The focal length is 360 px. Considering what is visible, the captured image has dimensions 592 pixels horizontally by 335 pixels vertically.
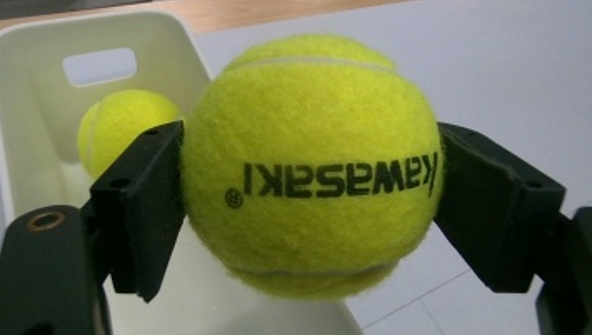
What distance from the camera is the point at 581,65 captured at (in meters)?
0.438

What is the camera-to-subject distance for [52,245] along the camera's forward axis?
62 millimetres

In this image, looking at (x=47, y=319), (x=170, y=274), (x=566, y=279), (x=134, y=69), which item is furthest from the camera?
(x=134, y=69)

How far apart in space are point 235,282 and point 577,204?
28.6 centimetres

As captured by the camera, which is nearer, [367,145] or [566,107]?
[367,145]

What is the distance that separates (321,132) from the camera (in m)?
0.063

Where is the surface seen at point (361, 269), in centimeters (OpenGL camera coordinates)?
(1.3, -2.0, -7.1)

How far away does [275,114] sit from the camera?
0.211ft

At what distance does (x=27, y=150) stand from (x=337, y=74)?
17.8cm

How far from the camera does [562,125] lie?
36.4cm

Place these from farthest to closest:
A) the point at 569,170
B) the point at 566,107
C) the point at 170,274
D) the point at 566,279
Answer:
the point at 566,107
the point at 569,170
the point at 170,274
the point at 566,279

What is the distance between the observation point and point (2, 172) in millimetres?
131

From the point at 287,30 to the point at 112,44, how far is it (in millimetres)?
209

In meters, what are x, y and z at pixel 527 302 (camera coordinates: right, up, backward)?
(0.154, -0.090, -0.242)

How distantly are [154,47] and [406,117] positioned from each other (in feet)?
0.647

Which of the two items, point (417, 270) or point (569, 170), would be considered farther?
point (569, 170)

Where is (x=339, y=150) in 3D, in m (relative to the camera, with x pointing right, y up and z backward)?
(0.007, 0.003, -0.063)

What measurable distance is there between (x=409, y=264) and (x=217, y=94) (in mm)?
210

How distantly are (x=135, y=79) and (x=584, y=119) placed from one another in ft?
1.384

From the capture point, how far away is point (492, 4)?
49.6cm

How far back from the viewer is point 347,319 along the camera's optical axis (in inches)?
4.78

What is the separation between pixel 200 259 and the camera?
22.3cm

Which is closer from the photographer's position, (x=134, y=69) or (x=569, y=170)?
(x=134, y=69)
